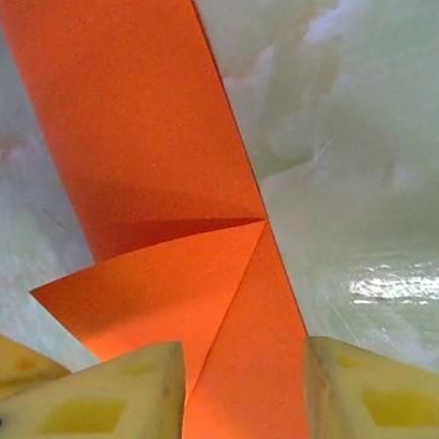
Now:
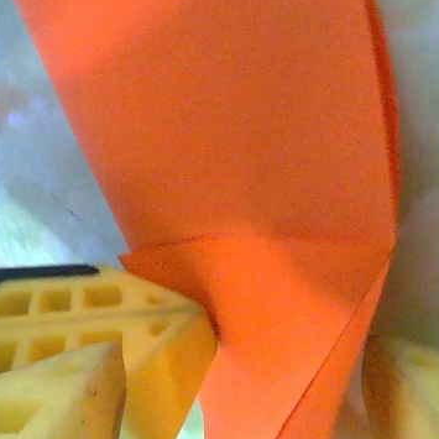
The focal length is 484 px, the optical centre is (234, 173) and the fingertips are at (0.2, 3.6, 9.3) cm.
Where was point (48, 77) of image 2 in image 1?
[36, 115]
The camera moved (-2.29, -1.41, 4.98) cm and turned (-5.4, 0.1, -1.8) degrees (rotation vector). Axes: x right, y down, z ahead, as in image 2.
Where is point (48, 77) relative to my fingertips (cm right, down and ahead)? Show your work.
Match in image 1: (36, 115)
Lens distortion: too large to triangulate
Estimated depth ≈ 14.8 cm
Right of the camera = (x - centre x) * depth / focal length = (48 - 234) * 14.8 / 484 = -5.7 cm
Down from the camera = (y - centre y) * depth / focal length = (77 - 173) * 14.8 / 484 = -2.9 cm
Offset = (right, down, depth) - fingertips = (-5.7, -2.9, 14.8) - (0.2, 3.6, 9.3) = (-5.9, -6.5, 5.5) cm
Between the fingers? no
